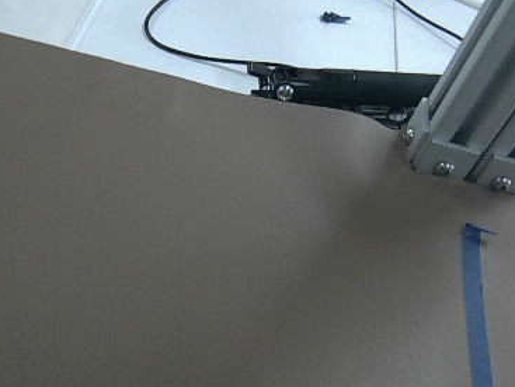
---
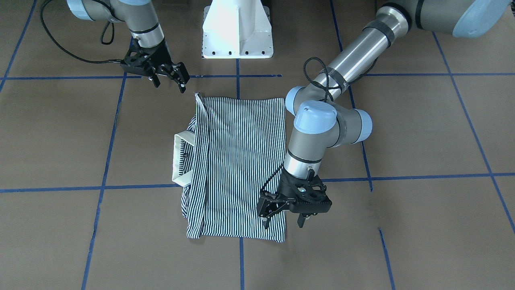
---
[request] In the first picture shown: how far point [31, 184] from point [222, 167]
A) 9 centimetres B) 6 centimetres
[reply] A
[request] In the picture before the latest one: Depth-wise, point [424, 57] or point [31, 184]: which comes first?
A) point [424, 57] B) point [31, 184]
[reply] B
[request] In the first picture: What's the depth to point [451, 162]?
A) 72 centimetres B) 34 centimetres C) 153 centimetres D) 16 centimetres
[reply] B
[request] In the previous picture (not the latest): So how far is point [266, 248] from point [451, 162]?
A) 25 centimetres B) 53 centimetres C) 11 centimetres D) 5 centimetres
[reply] C
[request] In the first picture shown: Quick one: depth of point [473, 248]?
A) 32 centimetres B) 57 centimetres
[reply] A
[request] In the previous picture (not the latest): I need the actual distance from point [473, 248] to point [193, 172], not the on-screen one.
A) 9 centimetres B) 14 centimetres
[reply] B
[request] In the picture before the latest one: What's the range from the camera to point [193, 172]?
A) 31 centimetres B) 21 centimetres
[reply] A
